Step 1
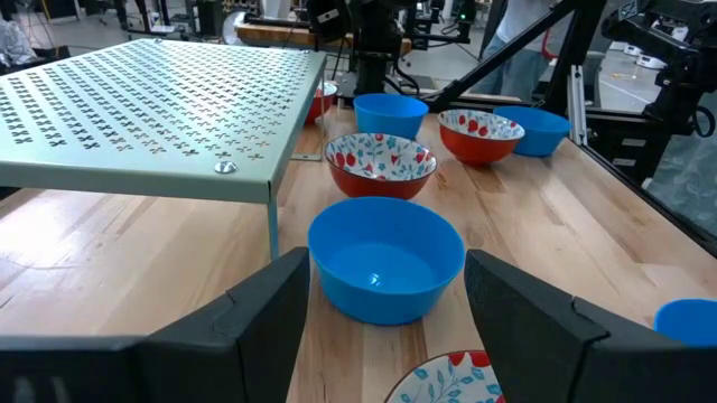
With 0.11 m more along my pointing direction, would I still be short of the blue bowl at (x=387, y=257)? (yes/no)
yes

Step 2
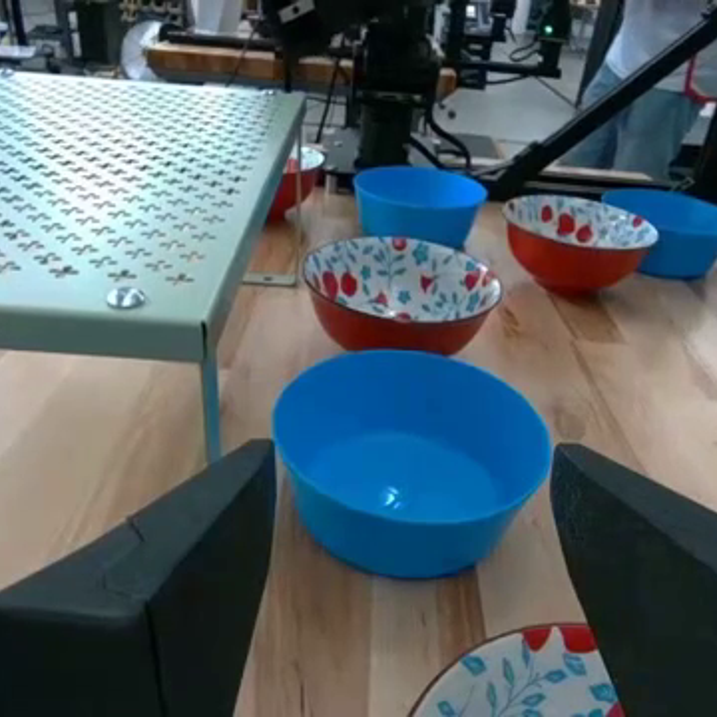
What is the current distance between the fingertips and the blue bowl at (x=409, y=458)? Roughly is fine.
0.22 m

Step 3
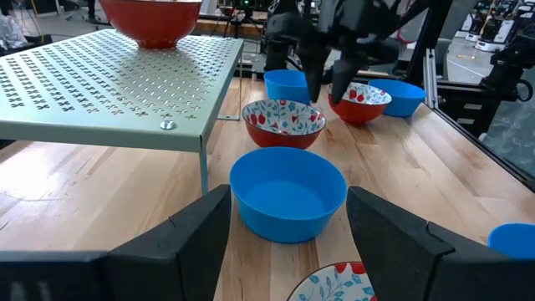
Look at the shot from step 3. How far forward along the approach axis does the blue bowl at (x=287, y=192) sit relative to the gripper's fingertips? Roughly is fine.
0.20 m

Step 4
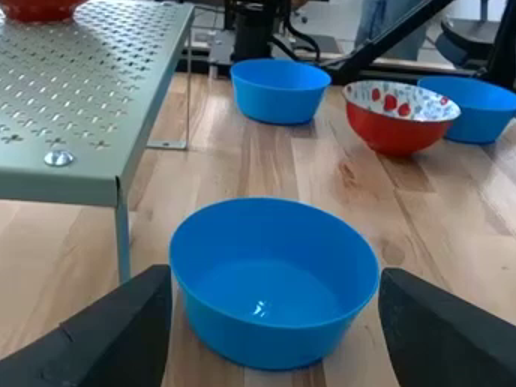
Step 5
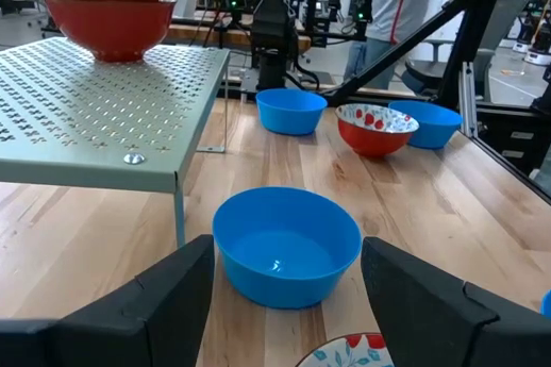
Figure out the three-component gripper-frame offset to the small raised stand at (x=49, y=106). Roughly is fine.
left: 0.15 m, then up: 0.03 m, then forward: 0.14 m

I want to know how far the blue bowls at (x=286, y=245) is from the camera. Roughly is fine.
0.33 m

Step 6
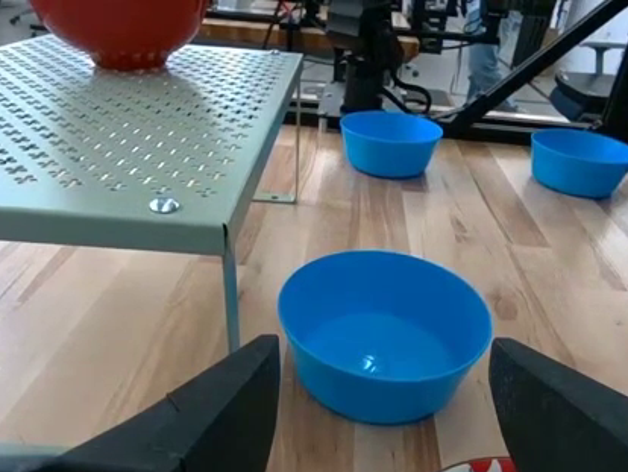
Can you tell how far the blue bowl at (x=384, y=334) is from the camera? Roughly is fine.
0.33 m

